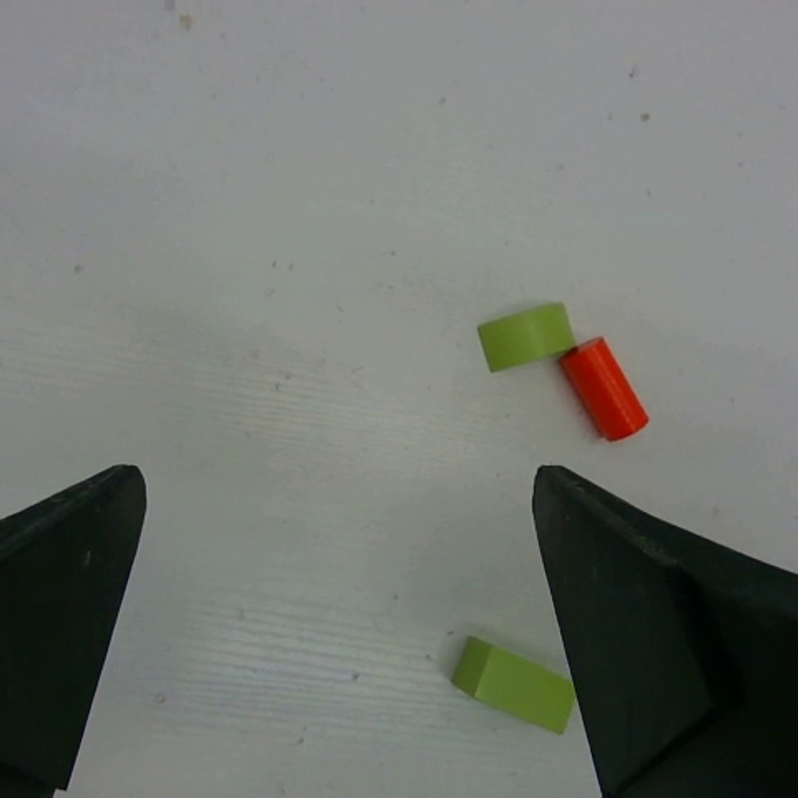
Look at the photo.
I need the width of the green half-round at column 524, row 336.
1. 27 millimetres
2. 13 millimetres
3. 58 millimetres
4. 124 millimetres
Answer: 1
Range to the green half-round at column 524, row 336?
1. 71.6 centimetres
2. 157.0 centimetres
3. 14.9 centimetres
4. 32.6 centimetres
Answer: 4
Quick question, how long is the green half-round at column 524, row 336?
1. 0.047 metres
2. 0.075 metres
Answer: 1
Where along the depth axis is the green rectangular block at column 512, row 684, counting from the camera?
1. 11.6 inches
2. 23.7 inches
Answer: 1
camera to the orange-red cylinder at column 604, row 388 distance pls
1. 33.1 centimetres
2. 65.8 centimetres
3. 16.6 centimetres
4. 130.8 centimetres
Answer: 1
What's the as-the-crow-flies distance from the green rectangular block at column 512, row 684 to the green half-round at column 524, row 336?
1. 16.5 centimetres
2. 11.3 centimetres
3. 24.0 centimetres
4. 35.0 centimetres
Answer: 1
